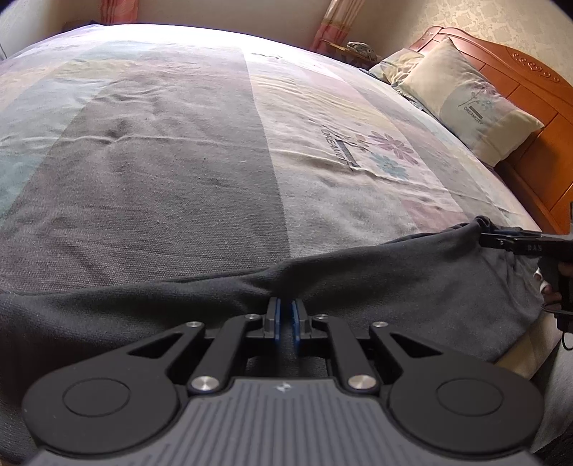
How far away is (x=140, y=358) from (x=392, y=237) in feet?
0.805

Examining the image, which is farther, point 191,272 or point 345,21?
point 345,21

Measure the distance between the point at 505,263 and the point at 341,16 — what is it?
2447mm

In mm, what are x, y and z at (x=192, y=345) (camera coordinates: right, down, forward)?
(-31, 35, 82)

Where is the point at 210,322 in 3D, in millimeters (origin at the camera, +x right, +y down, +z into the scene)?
(-38, 42, 133)

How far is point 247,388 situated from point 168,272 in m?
0.115

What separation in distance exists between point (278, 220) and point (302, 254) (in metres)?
0.035

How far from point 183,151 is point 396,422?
0.841 feet

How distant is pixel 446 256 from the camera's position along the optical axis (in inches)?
9.66

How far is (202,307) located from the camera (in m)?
0.134

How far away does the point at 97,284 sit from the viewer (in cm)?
13.0

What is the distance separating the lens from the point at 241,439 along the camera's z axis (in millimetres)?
43

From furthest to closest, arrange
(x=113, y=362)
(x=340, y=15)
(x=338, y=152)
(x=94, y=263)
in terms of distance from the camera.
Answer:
1. (x=340, y=15)
2. (x=338, y=152)
3. (x=94, y=263)
4. (x=113, y=362)

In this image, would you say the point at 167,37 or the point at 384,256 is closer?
the point at 384,256

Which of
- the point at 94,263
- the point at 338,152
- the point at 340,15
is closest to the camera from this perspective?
the point at 94,263

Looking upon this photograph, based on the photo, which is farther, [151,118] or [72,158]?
[151,118]

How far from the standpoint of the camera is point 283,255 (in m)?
0.192

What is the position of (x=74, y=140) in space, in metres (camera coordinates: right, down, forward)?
(-0.215, -0.105, 0.197)

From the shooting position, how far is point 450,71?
0.837 m

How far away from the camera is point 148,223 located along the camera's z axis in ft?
0.560

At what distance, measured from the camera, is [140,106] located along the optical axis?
0.885ft

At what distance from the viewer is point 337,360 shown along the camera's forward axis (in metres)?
0.072

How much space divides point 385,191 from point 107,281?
312 millimetres
